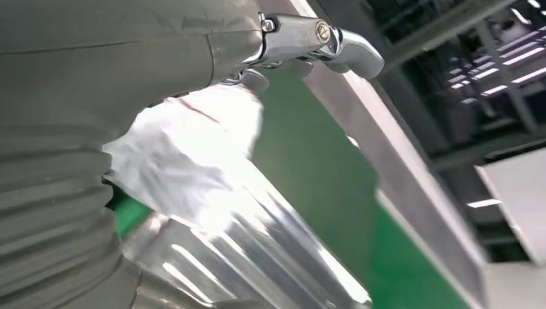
1. Of pixel column 480, row 252 and pixel column 266, row 298, which one is farther from the camera?
Pixel column 480, row 252
2. distance from pixel column 492, row 258 to pixel column 266, row 298?
473.0 centimeters
3. How far is pixel column 219, row 293 from me, looking through this camera?
27.4 centimeters
4. What depth does the camera see pixel column 492, row 258 at?
383.5 centimeters
5. How much farther into the scene does pixel column 214, row 286 lie than pixel column 125, row 223?
5.8 centimeters
